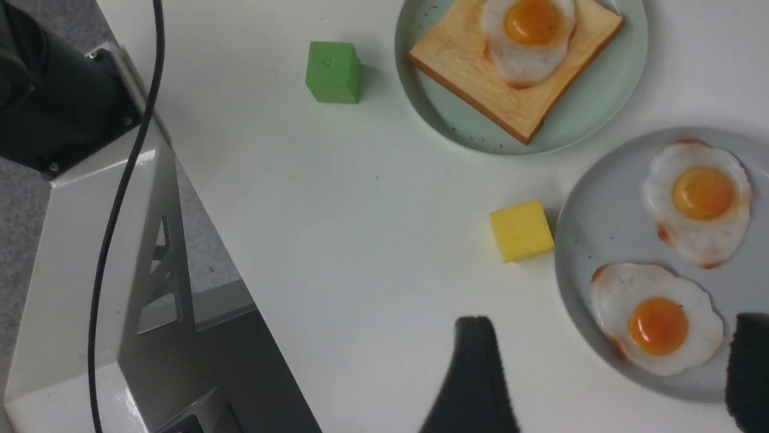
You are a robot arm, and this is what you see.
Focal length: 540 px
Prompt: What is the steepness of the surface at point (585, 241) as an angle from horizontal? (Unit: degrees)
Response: 5 deg

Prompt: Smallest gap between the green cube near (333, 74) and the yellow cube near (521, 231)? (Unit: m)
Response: 0.143 m

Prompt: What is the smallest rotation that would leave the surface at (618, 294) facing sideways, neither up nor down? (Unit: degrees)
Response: 86 deg

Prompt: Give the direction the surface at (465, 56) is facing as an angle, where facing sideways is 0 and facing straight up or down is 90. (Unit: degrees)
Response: 87 deg

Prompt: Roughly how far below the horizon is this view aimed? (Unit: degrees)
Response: 75 deg

